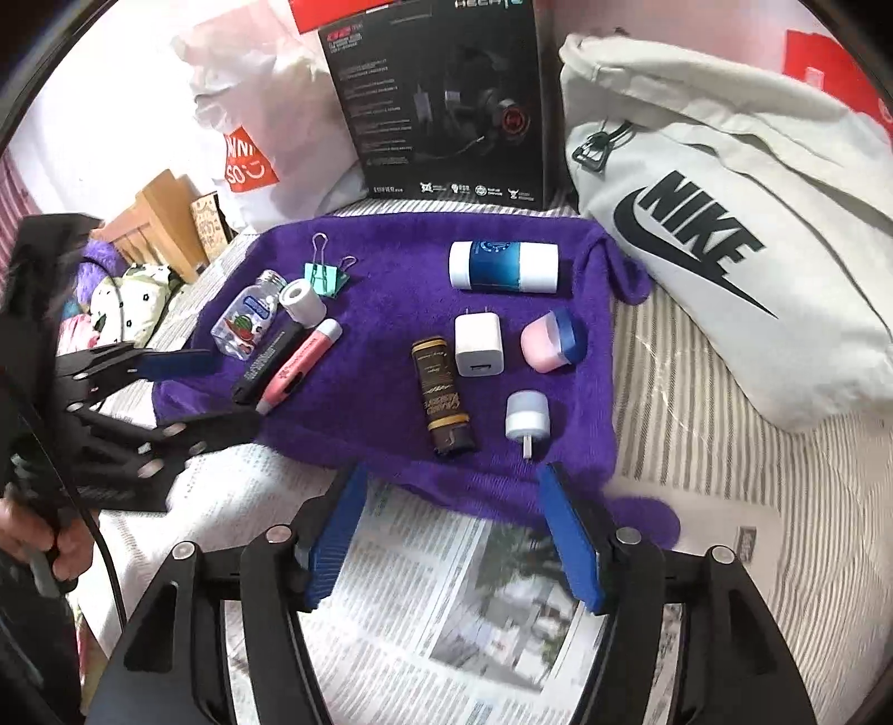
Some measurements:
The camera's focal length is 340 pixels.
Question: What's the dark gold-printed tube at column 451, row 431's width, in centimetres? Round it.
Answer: Maybe 2 centimetres.

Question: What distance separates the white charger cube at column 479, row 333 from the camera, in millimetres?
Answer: 191 millimetres or so.

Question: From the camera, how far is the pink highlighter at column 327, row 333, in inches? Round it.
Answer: I'd estimate 9 inches.

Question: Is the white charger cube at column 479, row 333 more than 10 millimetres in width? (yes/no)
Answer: Yes

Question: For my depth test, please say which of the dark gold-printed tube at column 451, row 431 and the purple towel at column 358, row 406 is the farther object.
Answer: The purple towel sits farther back.

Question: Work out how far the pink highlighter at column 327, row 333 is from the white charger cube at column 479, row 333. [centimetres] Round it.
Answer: 11 centimetres or so.

